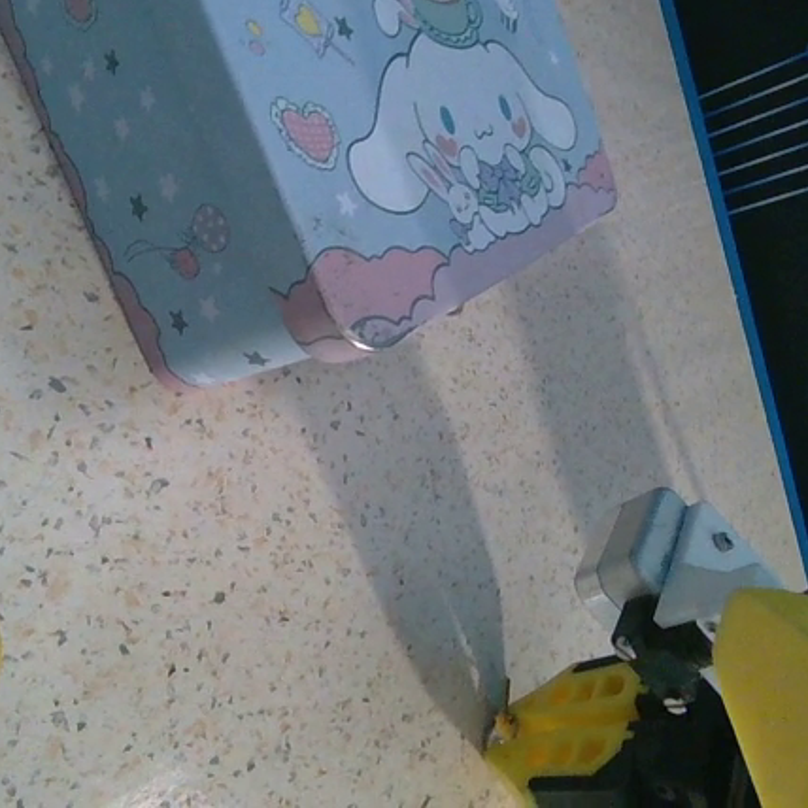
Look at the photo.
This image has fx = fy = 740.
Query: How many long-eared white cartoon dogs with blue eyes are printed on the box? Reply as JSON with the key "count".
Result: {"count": 1}
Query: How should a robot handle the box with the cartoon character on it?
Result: Grip it gently by its opposite sides so the printed surface isn't scratched or dented.
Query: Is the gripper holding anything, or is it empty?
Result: It looks empty
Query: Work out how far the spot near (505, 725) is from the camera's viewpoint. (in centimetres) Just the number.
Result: 27.1
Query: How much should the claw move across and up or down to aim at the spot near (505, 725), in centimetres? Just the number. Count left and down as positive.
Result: -5.7, 17.3
